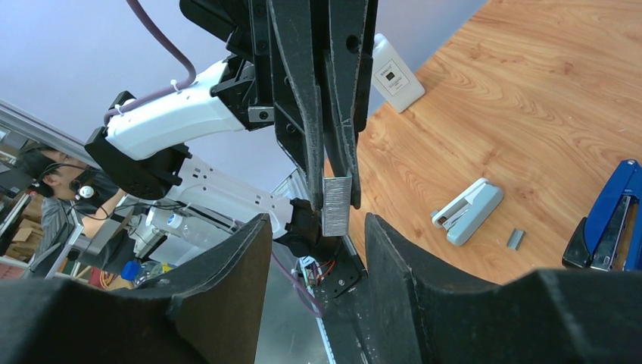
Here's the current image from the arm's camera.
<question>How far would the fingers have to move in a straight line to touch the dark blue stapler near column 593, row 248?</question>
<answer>About 38.1 cm</answer>
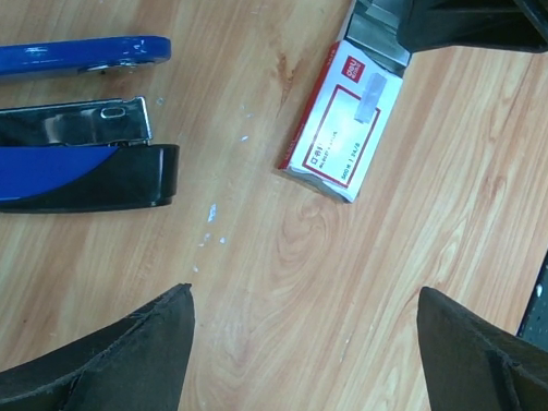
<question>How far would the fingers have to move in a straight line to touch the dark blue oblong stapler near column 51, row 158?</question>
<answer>About 10.4 cm</answer>
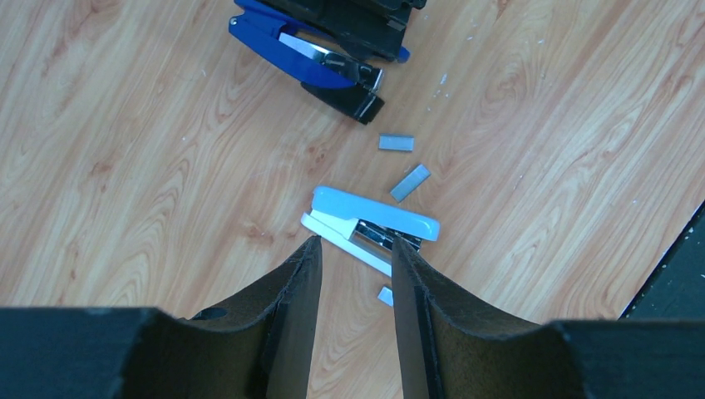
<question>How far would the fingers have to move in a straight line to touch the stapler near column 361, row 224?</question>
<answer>About 13.4 cm</answer>
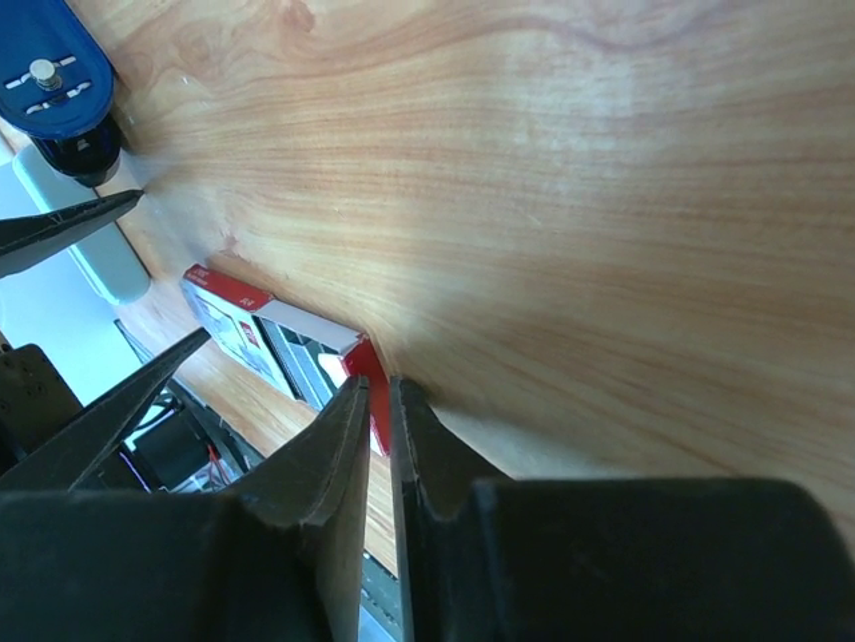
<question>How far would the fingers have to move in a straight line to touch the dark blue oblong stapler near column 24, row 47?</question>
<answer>About 15.3 cm</answer>
